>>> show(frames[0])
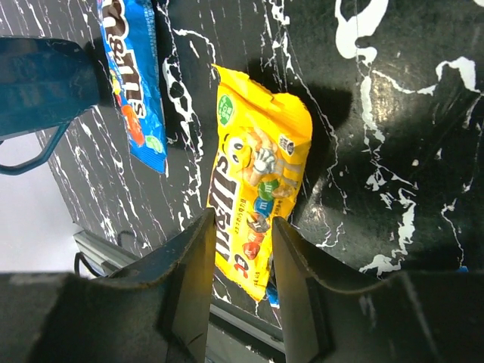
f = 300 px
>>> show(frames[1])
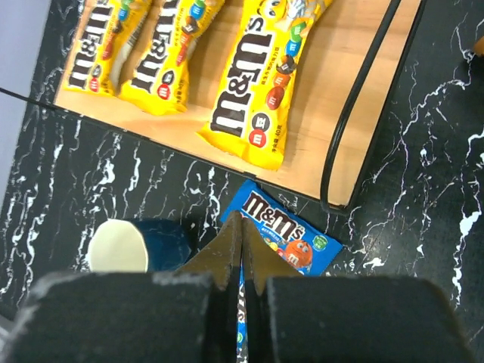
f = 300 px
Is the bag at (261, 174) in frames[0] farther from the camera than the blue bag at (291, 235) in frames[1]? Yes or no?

no

